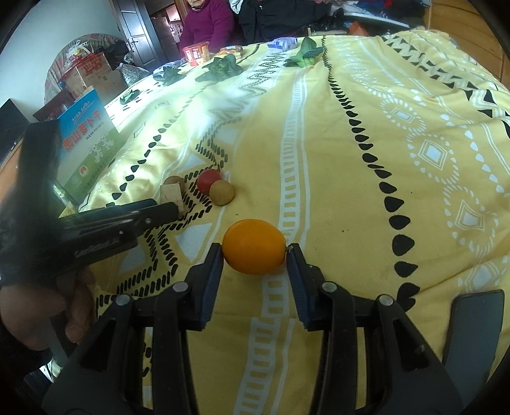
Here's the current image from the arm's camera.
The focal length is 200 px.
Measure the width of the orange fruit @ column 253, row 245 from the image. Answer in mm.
The width of the orange fruit @ column 253, row 245 is 36 millimetres.
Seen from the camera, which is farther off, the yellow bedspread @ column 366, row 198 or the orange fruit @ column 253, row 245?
Of the yellow bedspread @ column 366, row 198 and the orange fruit @ column 253, row 245, the camera is farther from the yellow bedspread.
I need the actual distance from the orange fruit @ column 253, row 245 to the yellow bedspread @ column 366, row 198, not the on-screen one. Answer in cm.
Taking depth into account, the orange fruit @ column 253, row 245 and the yellow bedspread @ column 366, row 198 are 10.0 centimetres apart.
